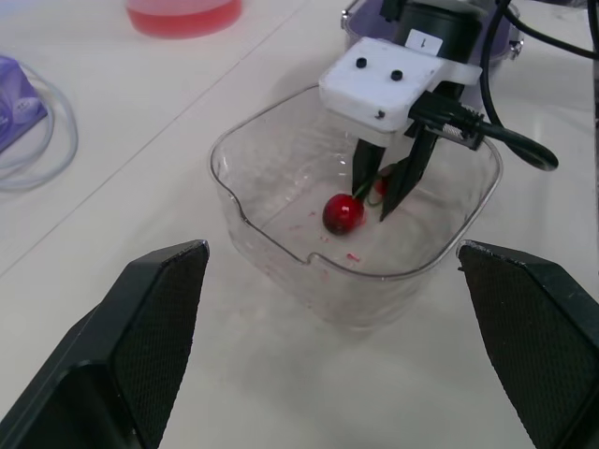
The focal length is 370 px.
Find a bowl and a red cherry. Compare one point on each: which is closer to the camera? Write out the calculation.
Bowl: pixel (277, 167), depth ≈ 31.3 cm
Red cherry: pixel (343, 210), depth ≈ 27.4 cm
Compare the depths: 27.4 < 31.3
Answer: red cherry
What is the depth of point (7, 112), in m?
0.333
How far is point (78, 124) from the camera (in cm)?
37.1
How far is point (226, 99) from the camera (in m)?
0.393
